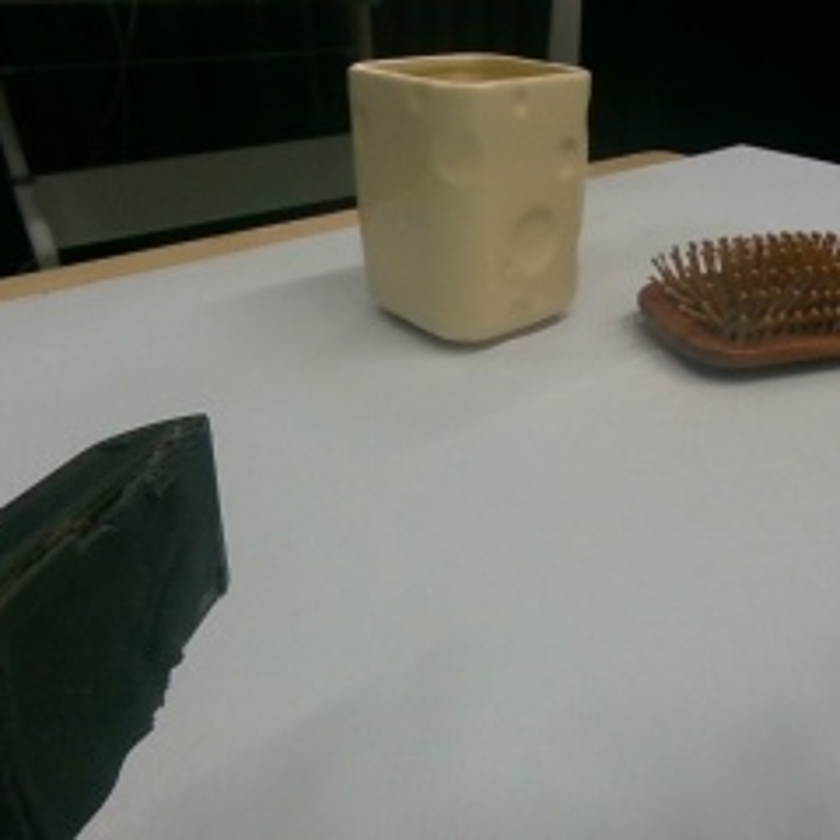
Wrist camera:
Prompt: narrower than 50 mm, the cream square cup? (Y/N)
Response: N

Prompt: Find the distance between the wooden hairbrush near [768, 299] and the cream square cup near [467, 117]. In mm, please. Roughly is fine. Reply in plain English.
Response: Measured point to point, the wooden hairbrush near [768, 299] and the cream square cup near [467, 117] are 149 mm apart.

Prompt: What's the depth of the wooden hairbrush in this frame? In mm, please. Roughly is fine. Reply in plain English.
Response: Seen from the camera, the wooden hairbrush lies at a depth of 331 mm.

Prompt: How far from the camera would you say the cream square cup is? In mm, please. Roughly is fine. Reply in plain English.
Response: Seen from the camera, the cream square cup lies at a depth of 285 mm.

